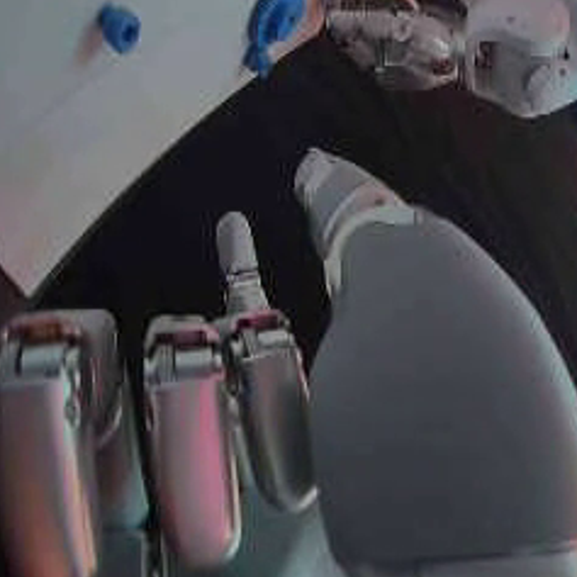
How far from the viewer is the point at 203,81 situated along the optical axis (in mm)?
232

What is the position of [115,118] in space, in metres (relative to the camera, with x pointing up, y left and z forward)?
(0.077, 0.101, 0.167)

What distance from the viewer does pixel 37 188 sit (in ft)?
0.458

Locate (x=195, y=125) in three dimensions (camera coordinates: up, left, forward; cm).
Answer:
(11.5, 8.4, 27.6)

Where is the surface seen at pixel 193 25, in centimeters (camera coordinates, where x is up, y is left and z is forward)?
(12.6, 6.0, 17.1)

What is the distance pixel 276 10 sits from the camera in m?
0.222

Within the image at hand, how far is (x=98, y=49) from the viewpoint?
0.116 m

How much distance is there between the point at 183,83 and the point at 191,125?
5.3cm

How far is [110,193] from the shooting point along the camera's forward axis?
0.215m

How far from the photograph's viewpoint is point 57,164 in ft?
0.471

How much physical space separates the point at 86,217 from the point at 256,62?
172 millimetres

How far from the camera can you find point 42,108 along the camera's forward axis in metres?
0.106

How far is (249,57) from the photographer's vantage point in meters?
0.261

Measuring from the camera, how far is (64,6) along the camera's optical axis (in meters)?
0.085
